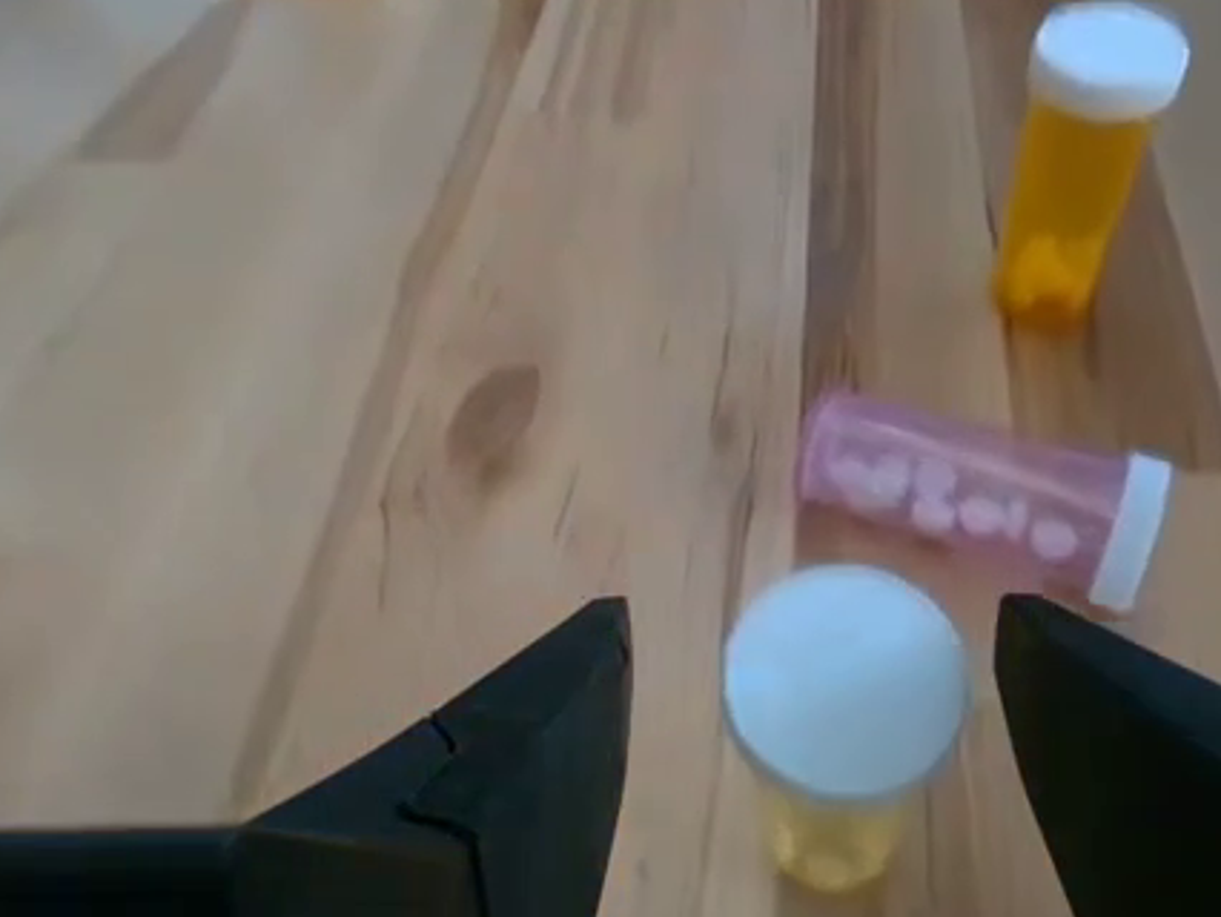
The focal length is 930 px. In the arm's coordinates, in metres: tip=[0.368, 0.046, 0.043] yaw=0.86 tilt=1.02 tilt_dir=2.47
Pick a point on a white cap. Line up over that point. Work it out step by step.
White cap: pixel (846, 683)
Where the gripper would land: (830, 631)
Gap right in the image ≈ 0.001 m
Gap up in the image ≈ -0.009 m
Image right, in the arm's axes = (cos(yaw), sin(yaw)) = (cos(0.86), sin(0.86)) = (0.652, 0.758)
Image up, in the arm's axes = (-sin(yaw), cos(yaw)) = (-0.758, 0.652)
Move = gap right × image right + gap up × image up = 0.001 × (0.652, 0.758) + (-0.009) × (-0.758, 0.652) = (0.007, -0.005) m
New position = tip + move = (0.368, 0.046) + (0.007, -0.005) = (0.375, 0.041) m
Length of the move = √(0.007² + (-0.005)²) = 0.009 m
Lined up before the move (within 0.02 m)? 0.009 < 0.02, so yes
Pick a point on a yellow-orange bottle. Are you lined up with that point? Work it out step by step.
Yellow-orange bottle: pixel (1107, 70)
Where the gripper would land: (830, 631)
Gap right in the image ≈ 0.051 m
Gap up in the image ≈ 0.098 m
Image right, in the arm's axes = (cos(yaw), sin(yaw)) = (cos(0.86), sin(0.86)) = (0.652, 0.758)
Image up, in the arm's axes = (-sin(yaw), cos(yaw)) = (-0.758, 0.652)
Move = gap right × image right + gap up × image up = 0.051 × (0.652, 0.758) + 0.098 × (-0.758, 0.652) = (-0.041, 0.103) m
New position = tip + move = (0.368, 0.046) + (-0.041, 0.103) = (0.327, 0.149) m
Length of the move = √((-0.041)² + 0.103²) = 0.111 m
Lined up (within 0.02 m)? 0.111 ≥ 0.02, so no
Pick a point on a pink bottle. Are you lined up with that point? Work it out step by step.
Pink bottle: pixel (1044, 505)
Where the gripper would land: (830, 631)
Gap right in the image ≈ 0.043 m
Gap up in the image ≈ 0.049 m
Image right, in the arm's axes = (cos(yaw), sin(yaw)) = (cos(0.86), sin(0.86)) = (0.652, 0.758)
Image up, in the arm's axes = (-sin(yaw), cos(yaw)) = (-0.758, 0.652)
Move = gap right × image right + gap up × image up = 0.043 × (0.652, 0.758) + 0.049 × (-0.758, 0.652) = (-0.009, 0.065) m
New position = tip + move = (0.368, 0.046) + (-0.009, 0.065) = (0.359, 0.111) m
Length of the move = √((-0.009)² + 0.065²) = 0.066 m
Lined up (within 0.02 m)? 0.066 ≥ 0.02, so no
